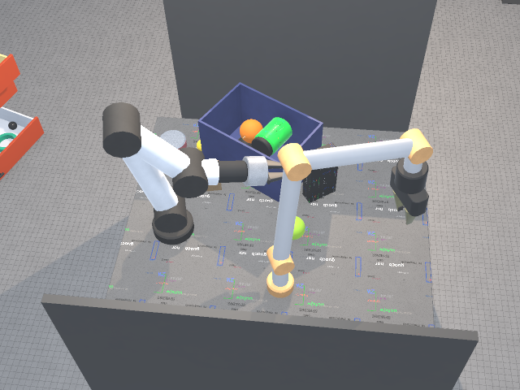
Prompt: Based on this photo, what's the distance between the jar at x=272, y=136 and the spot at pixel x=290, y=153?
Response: 0.54m

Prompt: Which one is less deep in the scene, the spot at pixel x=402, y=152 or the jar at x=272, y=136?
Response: The spot at pixel x=402, y=152

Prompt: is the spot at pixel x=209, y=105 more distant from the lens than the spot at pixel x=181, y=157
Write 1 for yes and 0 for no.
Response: 1

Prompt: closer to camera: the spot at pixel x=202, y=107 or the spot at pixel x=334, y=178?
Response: The spot at pixel x=334, y=178

